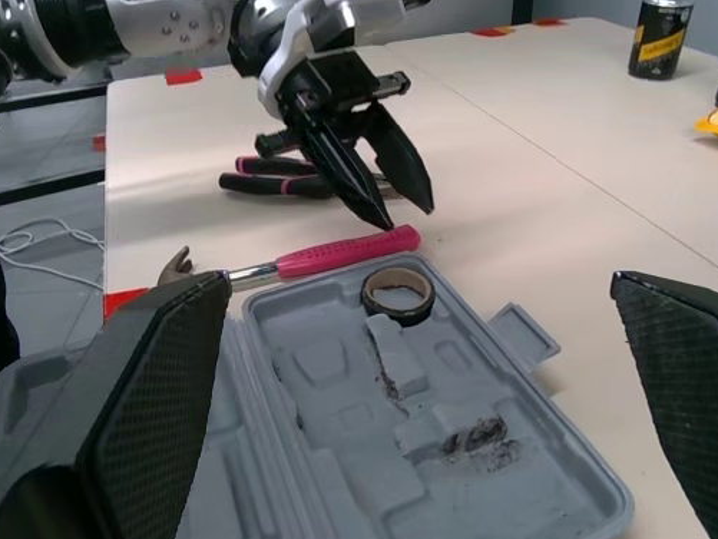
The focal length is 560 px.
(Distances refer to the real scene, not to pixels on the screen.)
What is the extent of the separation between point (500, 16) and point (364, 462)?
0.821m

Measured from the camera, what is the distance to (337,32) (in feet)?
0.897

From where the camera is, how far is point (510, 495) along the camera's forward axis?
238 mm

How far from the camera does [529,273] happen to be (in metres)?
0.363

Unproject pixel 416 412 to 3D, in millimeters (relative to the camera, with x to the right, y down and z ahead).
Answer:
(28, 69, 274)

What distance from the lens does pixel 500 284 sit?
0.355 m

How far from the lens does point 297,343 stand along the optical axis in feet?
1.055

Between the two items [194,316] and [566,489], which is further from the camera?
[566,489]

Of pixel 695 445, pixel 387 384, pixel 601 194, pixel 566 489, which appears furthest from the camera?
pixel 601 194

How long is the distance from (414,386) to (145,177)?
1.160 ft

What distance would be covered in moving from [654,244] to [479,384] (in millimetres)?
194

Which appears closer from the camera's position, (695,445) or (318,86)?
(695,445)

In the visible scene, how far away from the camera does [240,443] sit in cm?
26.2

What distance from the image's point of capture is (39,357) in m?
0.306

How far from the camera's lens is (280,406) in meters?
0.278

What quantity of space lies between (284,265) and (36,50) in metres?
0.198

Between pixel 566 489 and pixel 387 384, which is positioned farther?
pixel 387 384

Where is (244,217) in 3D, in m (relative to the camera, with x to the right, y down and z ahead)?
(-0.092, -0.042, 0.444)

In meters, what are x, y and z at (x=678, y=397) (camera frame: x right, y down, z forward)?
(0.048, 0.019, 0.082)

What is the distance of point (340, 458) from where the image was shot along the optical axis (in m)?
0.257

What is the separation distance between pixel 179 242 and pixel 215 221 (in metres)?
0.035

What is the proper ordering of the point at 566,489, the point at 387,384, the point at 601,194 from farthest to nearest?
the point at 601,194 > the point at 387,384 > the point at 566,489

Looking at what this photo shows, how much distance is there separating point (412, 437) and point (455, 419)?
2.2 cm
